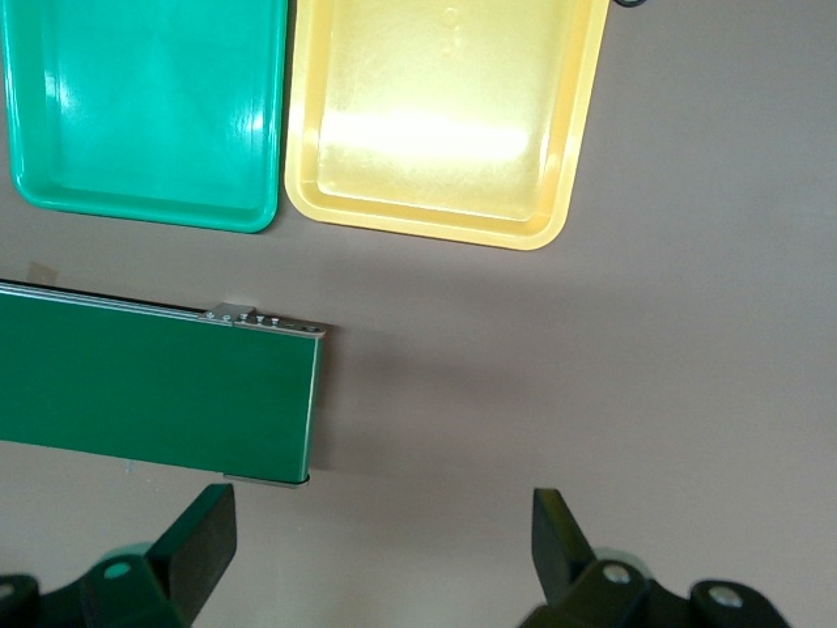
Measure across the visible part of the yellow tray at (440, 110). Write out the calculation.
Actual size ≈ 26.4 cm
Opposite edges: (291, 103), (583, 126)
Apparent size = sqrt((583 - 291)^2 + (126 - 103)^2) = 293 px
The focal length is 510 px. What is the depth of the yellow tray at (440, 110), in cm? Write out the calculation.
Depth = focal length * actual size / apparent size = 510 * 26.4 / 293 = 46.0 cm
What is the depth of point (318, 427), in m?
0.555
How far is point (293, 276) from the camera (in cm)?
51.7
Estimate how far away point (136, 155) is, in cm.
49.1
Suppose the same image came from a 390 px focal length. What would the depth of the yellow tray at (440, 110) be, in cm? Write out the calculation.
Depth = focal length * actual size / apparent size = 390 * 26.4 / 293 = 35.1 cm
